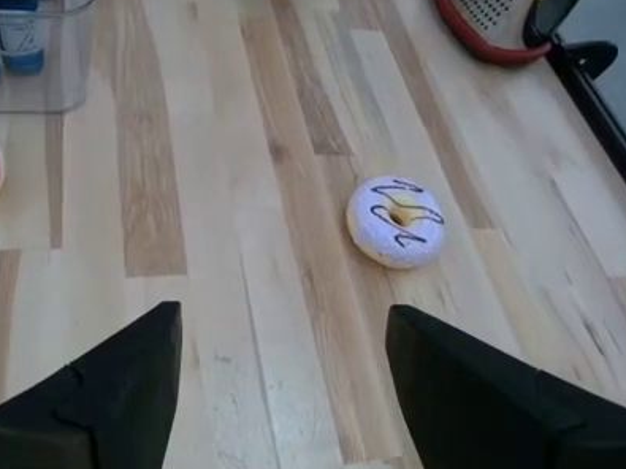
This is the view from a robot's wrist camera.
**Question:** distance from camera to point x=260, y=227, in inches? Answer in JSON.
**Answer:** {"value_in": 16.6}

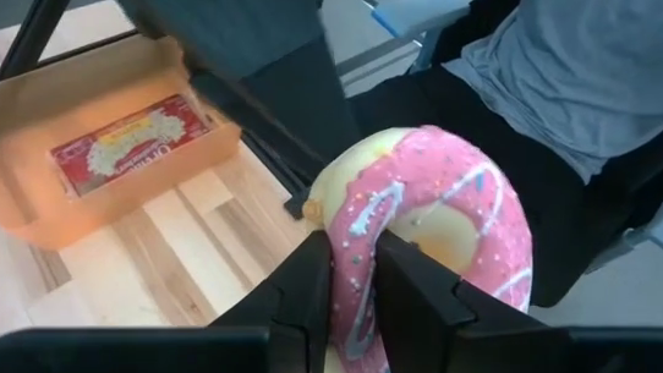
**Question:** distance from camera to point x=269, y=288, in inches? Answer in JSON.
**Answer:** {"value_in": 2.8}

